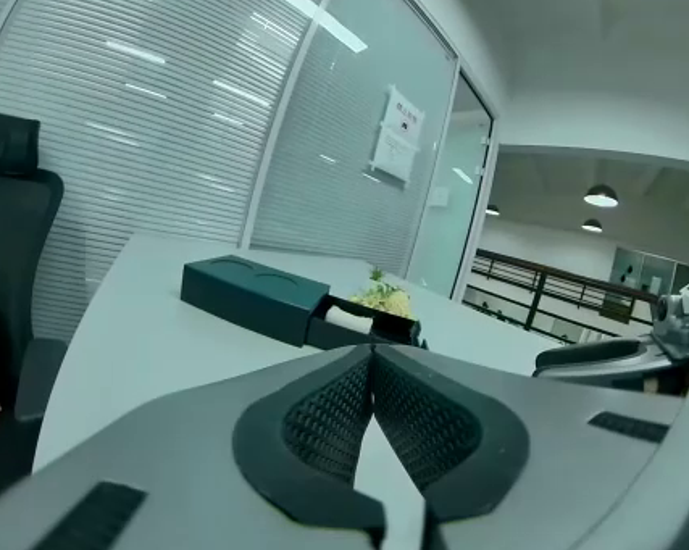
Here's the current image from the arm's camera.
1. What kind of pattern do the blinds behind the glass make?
Thin horizontal stripes
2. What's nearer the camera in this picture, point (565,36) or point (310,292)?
Point (310,292).
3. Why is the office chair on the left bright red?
The chair on the left isn't red; it looks black.
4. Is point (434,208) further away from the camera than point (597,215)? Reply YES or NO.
NO.
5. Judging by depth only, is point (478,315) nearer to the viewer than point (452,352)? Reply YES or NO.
NO.
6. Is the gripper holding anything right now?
No, the gripper's fingers don't appear to be holding anything.
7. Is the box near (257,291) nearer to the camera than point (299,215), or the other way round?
The box near (257,291).
